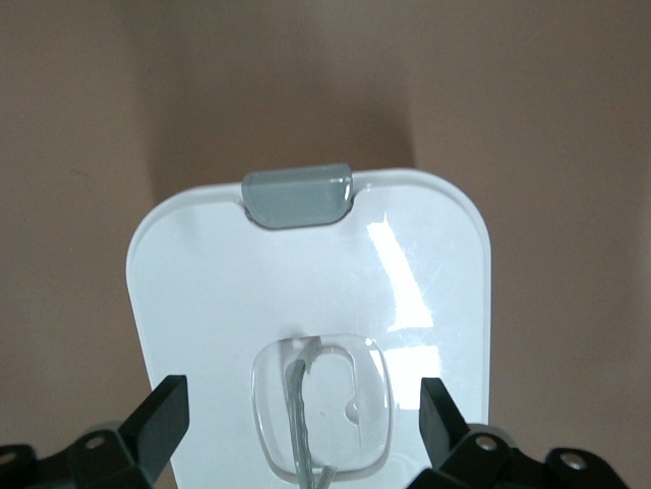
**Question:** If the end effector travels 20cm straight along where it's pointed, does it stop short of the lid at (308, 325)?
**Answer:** no

